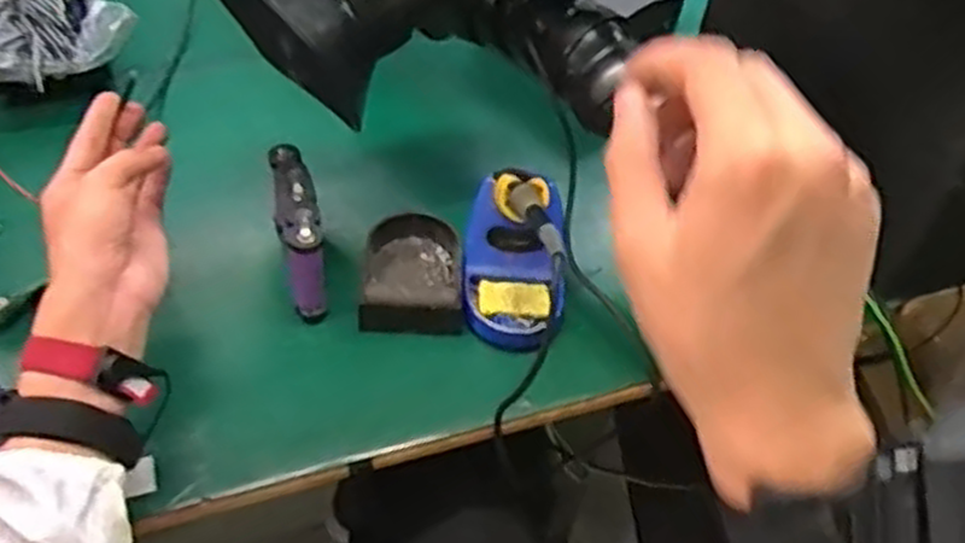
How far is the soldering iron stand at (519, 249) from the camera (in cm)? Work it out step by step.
Edges: (513, 168), (513, 352)
Actual size ≈ 13.9 cm
Size in the image = 352 − 168 = 184 px
Focal length ≈ 870 px
Depth = focal length × actual size ÷ size in the image = 870 × 13.9 ÷ 184 = 65.7 cm
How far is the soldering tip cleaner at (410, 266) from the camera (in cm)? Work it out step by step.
Edges: (410, 212), (410, 332)
Actual size ≈ 9.3 cm
Size in the image = 332 − 212 = 120 px
Depth = focal length × actual size ÷ size in the image = 870 × 9.3 ÷ 120 = 67.4 cm
